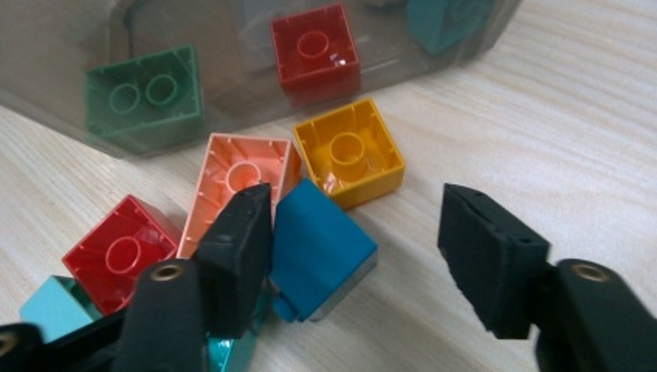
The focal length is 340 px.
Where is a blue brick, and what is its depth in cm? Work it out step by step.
Location: (323, 250)
Endpoints: (274, 287), (346, 215)
Span in the image = √((346 − 274)² + (287 − 215)²) = 102 px
True span ≈ 3.0 cm
Depth = focal length × true span ÷ span in the image = 340 × 3.0 ÷ 102 = 10.0 cm
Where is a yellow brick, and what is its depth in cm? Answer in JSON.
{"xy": [349, 152], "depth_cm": 12.7}
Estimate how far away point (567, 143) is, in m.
0.134
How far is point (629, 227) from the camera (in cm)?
12.0
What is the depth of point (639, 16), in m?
0.153
